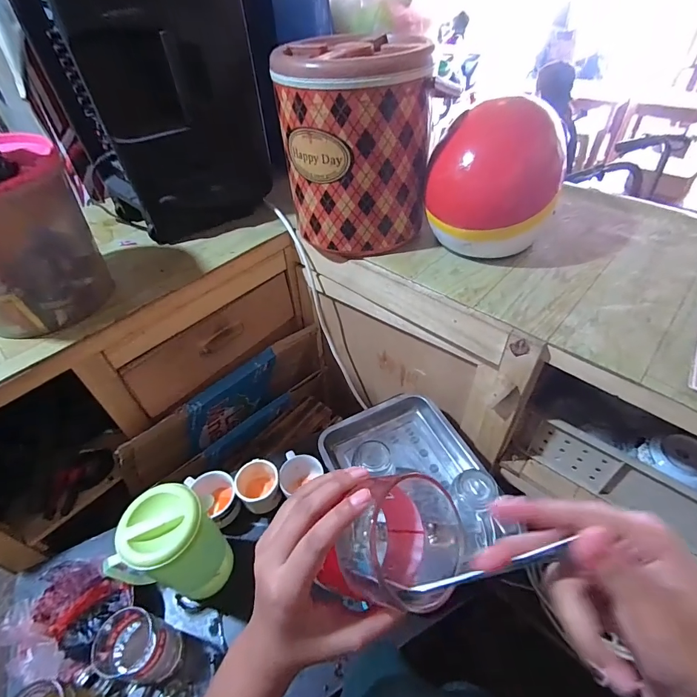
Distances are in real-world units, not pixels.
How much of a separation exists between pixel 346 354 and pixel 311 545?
796 millimetres

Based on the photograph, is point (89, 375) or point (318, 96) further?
point (89, 375)

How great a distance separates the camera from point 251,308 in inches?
35.12

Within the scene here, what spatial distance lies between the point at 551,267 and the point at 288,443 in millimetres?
706

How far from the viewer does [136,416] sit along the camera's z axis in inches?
31.32

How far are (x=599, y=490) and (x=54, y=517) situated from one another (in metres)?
1.07

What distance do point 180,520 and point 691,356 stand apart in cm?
74.3

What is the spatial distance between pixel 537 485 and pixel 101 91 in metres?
1.08

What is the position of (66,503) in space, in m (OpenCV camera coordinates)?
(-0.580, 0.320, 0.802)

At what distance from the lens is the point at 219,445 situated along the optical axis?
2.894ft

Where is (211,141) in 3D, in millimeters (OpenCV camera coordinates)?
(-281, -425, 800)

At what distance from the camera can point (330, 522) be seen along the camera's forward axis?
236 mm

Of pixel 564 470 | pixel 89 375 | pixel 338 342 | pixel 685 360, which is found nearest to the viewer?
pixel 685 360

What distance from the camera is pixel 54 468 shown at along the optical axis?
83.0 cm

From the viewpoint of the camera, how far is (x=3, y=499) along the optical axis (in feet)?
2.55

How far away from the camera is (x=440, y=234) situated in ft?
2.40

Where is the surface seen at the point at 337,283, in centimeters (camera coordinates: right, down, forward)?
(-2.5, -14.5, 86.5)

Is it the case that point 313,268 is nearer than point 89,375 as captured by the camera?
No

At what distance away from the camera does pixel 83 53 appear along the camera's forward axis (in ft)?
2.04

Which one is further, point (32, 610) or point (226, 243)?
point (226, 243)

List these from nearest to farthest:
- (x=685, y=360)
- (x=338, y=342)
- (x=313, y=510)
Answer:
1. (x=313, y=510)
2. (x=685, y=360)
3. (x=338, y=342)

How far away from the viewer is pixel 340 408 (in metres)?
1.18

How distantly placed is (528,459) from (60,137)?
58.33 inches
